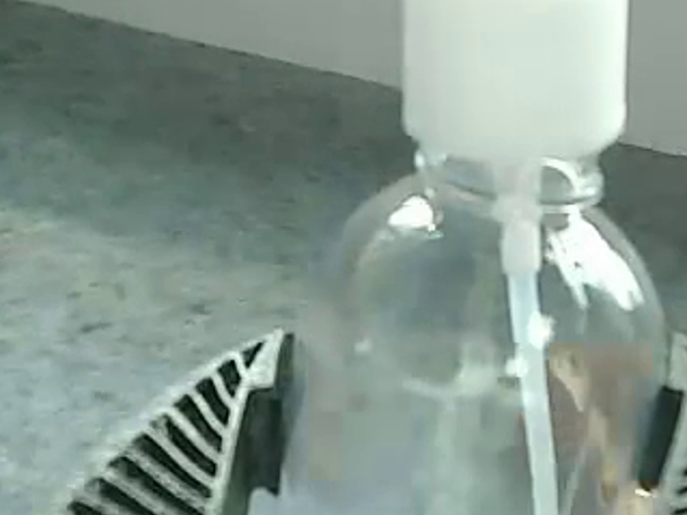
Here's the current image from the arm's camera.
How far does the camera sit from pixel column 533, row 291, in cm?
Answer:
10.4 cm.
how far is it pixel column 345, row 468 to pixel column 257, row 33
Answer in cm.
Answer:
39.9 cm.
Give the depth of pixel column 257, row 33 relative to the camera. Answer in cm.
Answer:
48.8 cm.
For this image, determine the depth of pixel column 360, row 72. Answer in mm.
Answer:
487 mm.
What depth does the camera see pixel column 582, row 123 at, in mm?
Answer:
96 mm.
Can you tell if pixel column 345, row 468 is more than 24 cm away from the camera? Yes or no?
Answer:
No.
